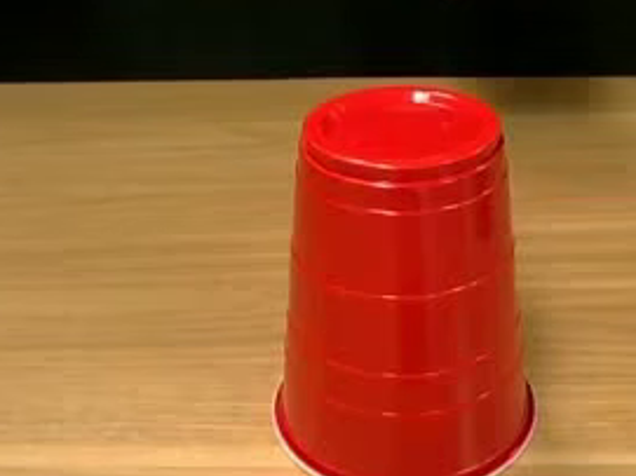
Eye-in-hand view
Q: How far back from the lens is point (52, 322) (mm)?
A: 396 mm
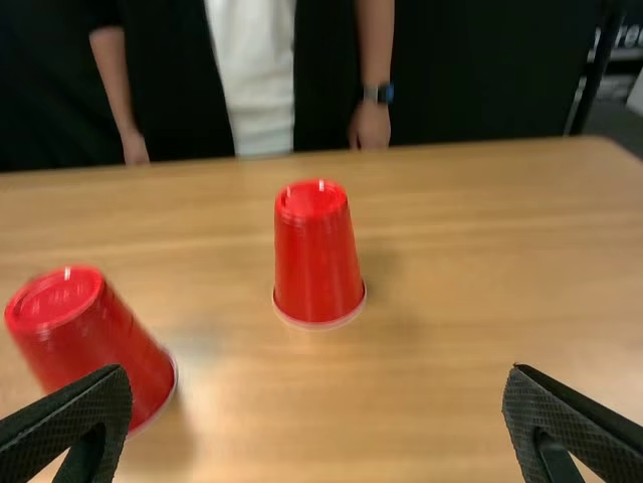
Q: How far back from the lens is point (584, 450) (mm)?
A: 66 mm
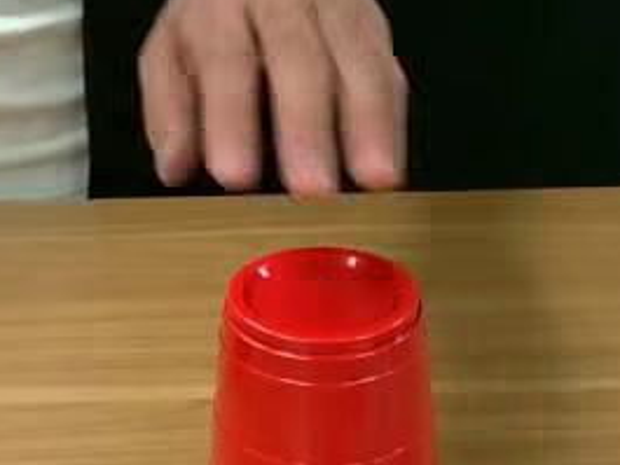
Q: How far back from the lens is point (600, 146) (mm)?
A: 1023 mm
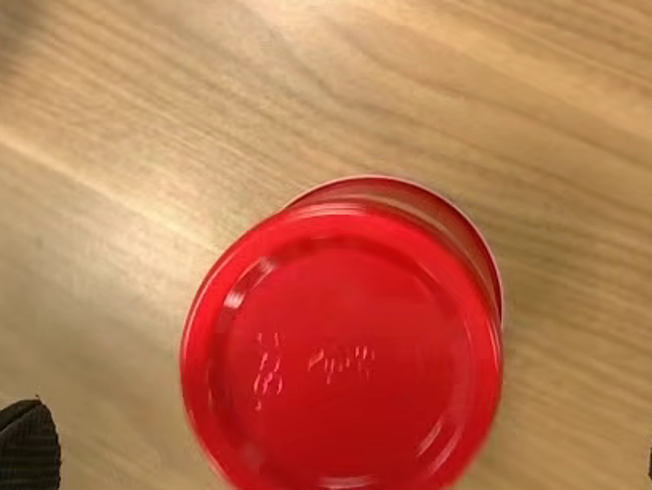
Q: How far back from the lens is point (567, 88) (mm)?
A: 221 mm
